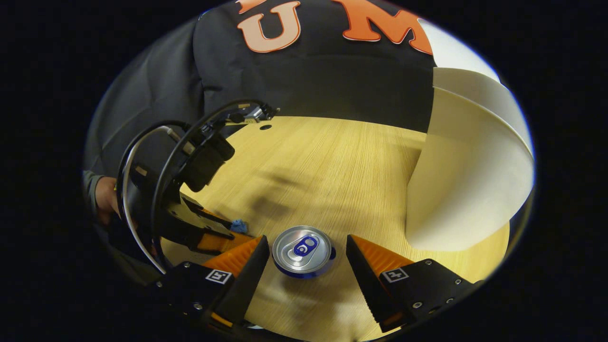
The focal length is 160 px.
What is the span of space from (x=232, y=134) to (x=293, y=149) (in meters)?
0.372

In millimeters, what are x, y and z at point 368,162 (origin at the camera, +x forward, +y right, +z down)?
(363, 168, -67)

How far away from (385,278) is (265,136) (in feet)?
1.867

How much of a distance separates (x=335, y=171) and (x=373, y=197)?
114mm

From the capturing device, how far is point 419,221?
0.576 ft

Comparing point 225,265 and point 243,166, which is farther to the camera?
point 243,166

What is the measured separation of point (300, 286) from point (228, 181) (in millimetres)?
341

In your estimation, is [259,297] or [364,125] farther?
[364,125]

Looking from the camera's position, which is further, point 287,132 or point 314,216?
point 287,132

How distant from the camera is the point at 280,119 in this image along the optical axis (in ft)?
2.005

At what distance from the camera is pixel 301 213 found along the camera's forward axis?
294 mm

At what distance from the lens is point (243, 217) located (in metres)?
0.307

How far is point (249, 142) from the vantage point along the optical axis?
1.716ft

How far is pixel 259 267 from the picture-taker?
0.392ft

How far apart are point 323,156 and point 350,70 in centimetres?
35.7

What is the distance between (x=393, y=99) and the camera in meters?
0.379

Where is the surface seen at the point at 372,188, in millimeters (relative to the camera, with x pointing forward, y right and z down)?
(305, 150, 5)

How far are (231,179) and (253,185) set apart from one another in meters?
0.081

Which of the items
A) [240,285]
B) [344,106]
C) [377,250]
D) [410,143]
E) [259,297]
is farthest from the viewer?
[344,106]

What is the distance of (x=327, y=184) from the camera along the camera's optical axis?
336 mm

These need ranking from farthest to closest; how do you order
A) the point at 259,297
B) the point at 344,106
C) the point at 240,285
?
the point at 344,106
the point at 259,297
the point at 240,285

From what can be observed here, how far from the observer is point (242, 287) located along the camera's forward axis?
76 mm

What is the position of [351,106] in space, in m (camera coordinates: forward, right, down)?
(0.482, 0.182, -0.329)
